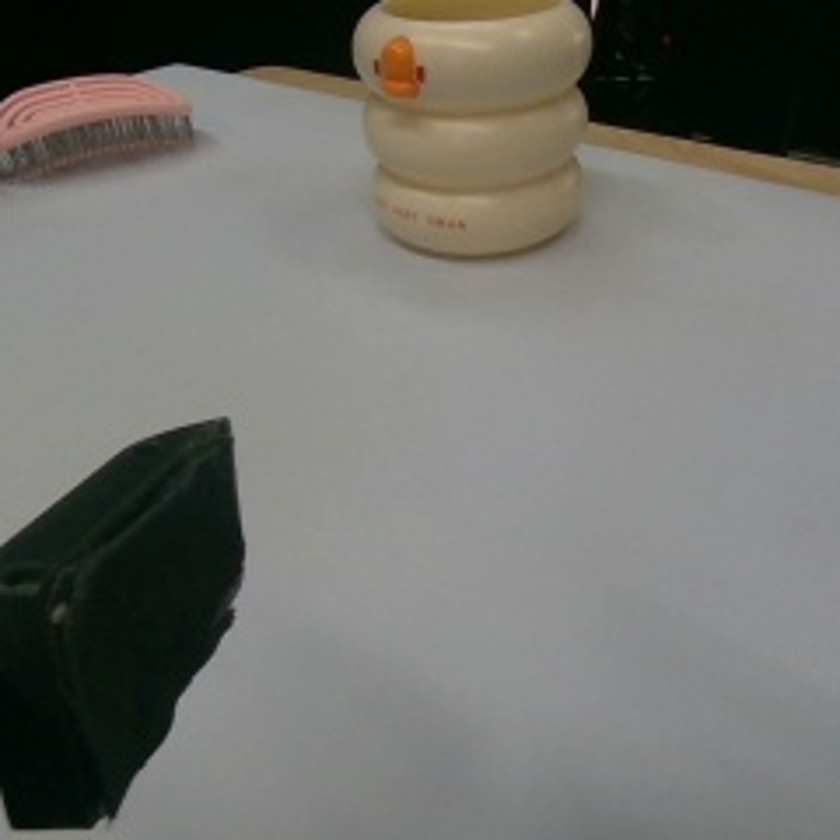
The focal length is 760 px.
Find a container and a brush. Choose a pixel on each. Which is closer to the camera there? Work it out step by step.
Container: at (474, 134), depth ≈ 30.8 cm
Brush: at (78, 113), depth ≈ 43.3 cm
Comparison: 30.8 < 43.3
Closer to the camera: container
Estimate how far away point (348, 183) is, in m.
0.427
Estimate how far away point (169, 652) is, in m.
0.073
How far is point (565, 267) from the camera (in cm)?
34.0
